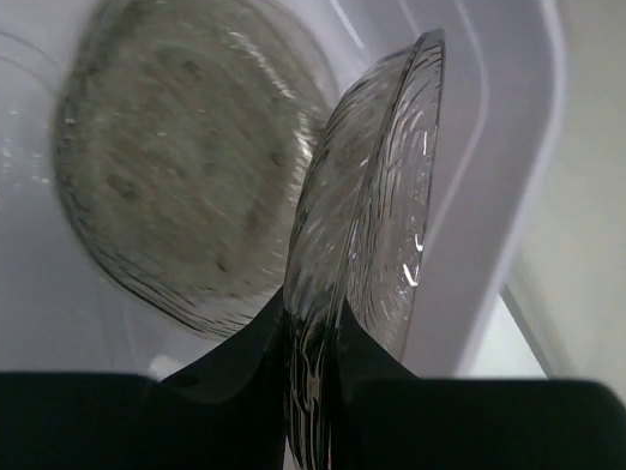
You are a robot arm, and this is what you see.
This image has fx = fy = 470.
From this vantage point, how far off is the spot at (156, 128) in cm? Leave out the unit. 20.5
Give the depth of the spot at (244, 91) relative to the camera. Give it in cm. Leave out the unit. 23.3
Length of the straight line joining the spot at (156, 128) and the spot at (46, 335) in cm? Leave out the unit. 9.5
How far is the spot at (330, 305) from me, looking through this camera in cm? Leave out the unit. 11.1
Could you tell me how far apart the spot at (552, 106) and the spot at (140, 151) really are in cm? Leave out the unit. 22.1
